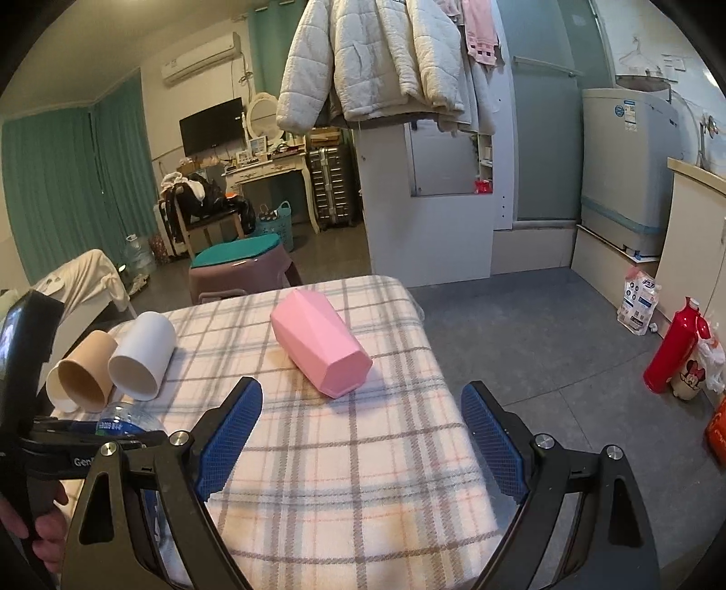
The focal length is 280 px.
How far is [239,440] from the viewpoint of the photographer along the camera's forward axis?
8.6 cm

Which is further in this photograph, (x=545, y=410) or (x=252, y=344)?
(x=545, y=410)

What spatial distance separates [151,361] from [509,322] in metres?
1.181

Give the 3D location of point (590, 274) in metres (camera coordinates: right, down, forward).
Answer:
(1.256, -0.167, 1.160)

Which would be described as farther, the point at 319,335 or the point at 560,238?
the point at 560,238

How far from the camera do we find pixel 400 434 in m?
0.197

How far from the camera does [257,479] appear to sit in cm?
17.2

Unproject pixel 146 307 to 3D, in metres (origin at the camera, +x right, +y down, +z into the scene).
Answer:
(-1.640, 0.024, 1.656)

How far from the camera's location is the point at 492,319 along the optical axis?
1093mm

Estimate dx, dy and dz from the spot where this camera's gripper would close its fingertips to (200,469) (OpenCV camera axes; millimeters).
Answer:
(-47, 10, -70)

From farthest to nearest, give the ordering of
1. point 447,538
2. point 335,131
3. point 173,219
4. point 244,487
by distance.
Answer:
point 335,131 > point 173,219 > point 244,487 > point 447,538

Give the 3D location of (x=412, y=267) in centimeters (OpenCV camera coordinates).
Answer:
(23.6, -17.8, 132.1)

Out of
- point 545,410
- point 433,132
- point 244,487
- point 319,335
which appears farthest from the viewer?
point 433,132

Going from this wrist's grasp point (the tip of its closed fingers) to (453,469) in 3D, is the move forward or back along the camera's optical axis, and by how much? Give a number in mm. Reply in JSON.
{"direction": "forward", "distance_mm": 34}

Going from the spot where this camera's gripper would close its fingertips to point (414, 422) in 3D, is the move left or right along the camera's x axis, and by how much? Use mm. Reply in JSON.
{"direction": "right", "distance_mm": 40}

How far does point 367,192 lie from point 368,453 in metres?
1.094

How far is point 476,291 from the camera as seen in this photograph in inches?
50.42

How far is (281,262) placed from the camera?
0.798 meters

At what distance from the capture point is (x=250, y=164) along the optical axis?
204.4cm

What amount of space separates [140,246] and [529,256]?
3.347 metres

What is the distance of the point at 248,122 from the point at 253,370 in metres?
2.699

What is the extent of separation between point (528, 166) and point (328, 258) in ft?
4.489

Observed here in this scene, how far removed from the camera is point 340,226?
241.5 cm

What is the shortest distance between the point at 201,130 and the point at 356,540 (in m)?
3.157

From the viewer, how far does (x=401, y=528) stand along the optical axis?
13.3cm

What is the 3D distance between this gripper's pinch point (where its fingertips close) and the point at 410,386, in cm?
11.9

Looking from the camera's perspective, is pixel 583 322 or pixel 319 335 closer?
pixel 319 335
